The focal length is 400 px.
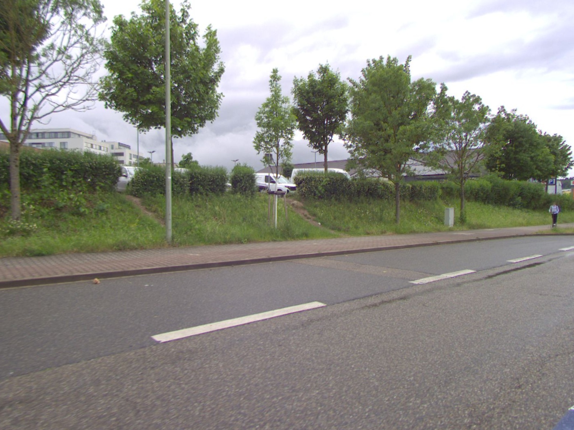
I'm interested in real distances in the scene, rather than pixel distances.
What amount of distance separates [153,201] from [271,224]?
477cm

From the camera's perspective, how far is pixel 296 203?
21736mm

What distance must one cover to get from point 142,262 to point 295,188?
1403cm

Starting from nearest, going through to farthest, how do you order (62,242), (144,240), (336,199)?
(62,242)
(144,240)
(336,199)

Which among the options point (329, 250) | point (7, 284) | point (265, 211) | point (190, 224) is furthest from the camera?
point (265, 211)

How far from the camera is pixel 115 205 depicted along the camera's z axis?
14.1 m

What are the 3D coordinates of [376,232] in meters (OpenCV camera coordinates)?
(4.18, 0.78, 19.36)

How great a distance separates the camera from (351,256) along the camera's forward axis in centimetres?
1228

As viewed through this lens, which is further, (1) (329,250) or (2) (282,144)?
(2) (282,144)

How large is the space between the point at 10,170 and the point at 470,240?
18.5 m

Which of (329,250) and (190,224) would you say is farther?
(190,224)

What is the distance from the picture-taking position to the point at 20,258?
894 centimetres

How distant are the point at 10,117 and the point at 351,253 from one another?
409 inches

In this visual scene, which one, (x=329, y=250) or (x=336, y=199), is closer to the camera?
(x=329, y=250)

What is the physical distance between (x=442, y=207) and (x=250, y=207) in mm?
19172

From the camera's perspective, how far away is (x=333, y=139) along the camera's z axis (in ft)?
85.0

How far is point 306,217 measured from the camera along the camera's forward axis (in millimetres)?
20806

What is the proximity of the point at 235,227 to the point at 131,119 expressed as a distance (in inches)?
259

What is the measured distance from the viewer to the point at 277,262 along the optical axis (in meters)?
10.6

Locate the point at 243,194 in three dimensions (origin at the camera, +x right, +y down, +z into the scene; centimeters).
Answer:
(-212, -93, 1921)

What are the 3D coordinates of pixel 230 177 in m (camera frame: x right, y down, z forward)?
(-2.79, -1.79, 19.73)

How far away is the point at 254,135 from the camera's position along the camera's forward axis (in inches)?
646

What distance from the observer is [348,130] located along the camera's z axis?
21396 mm
